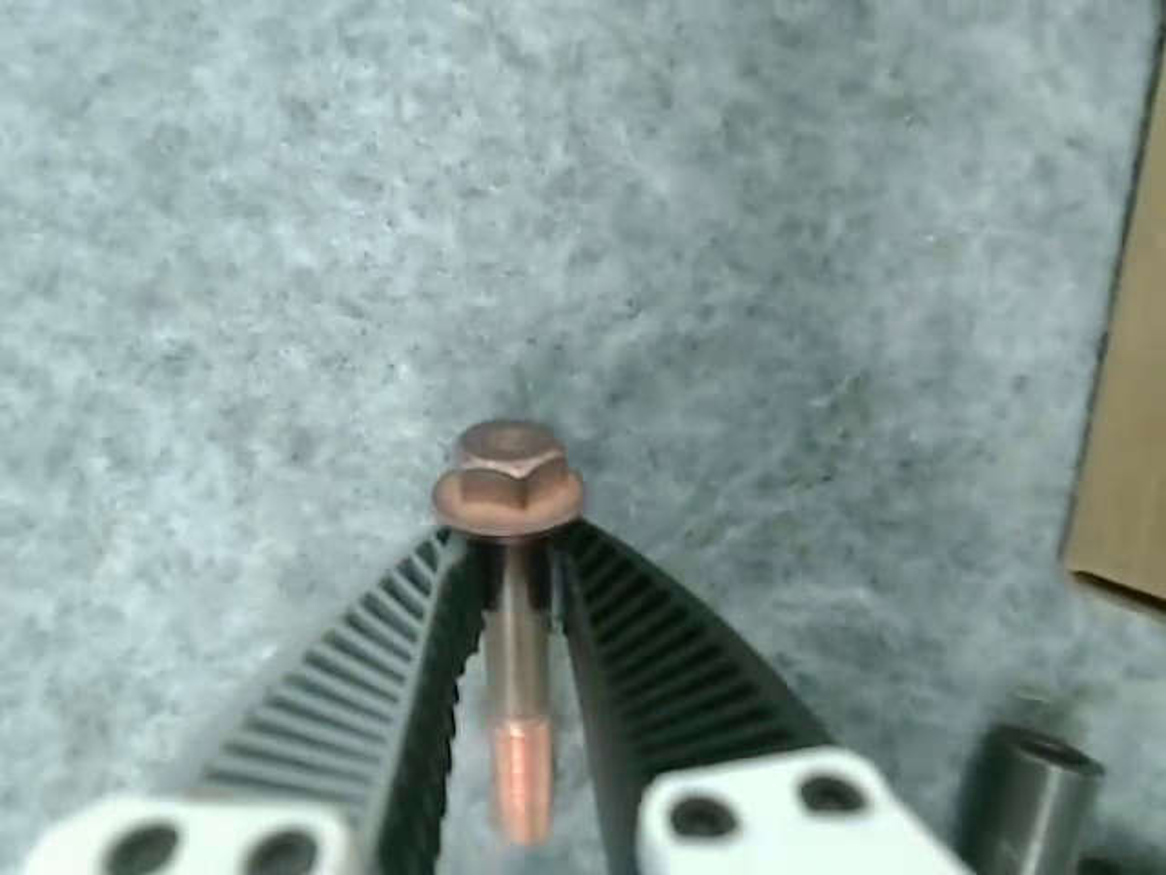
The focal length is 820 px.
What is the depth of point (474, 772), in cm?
13.9
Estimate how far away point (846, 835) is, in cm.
7.1
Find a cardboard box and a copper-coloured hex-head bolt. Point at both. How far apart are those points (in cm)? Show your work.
Cardboard box: at (1115, 547), depth ≈ 12.9 cm
Copper-coloured hex-head bolt: at (512, 483), depth ≈ 11.1 cm
Gap across the image ≈ 9.4 cm
Depth gap = 12.9 − 11.1 = 1.8 cm
Distance = √(gap across the image² + depth gap²) = √(9.4² + 1.8²) = 9.6 cm
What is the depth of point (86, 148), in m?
0.133
